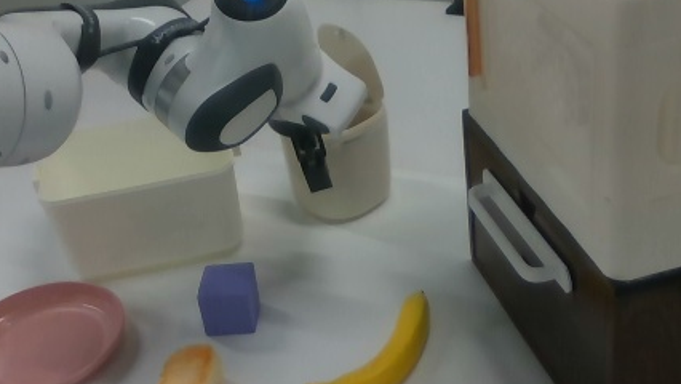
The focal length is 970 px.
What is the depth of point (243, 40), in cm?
88.0
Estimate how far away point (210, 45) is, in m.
0.887
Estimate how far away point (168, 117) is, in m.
0.911
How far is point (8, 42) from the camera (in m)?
0.700
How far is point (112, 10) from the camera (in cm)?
91.8
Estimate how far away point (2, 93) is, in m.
0.680
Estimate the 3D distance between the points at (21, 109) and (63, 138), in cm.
5.5
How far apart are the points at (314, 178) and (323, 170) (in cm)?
1.7
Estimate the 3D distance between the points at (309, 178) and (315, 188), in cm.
2.7
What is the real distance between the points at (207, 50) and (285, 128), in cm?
19.3
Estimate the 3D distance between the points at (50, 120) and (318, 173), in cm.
43.0
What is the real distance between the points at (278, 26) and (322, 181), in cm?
27.7
